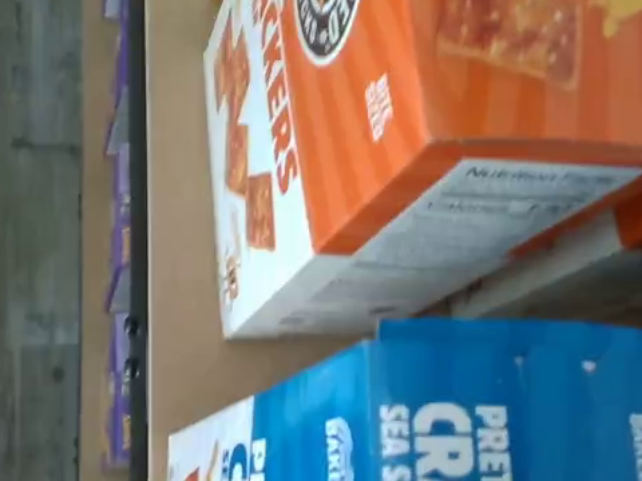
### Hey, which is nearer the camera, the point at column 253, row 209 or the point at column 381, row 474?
point at column 381, row 474

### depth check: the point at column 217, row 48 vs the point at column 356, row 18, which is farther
point at column 217, row 48

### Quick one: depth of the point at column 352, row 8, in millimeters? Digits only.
203

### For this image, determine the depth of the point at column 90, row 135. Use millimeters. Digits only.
1085

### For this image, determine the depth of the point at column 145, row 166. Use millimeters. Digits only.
402

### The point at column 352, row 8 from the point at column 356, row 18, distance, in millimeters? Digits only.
4

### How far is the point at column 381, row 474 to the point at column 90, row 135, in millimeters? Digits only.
1016

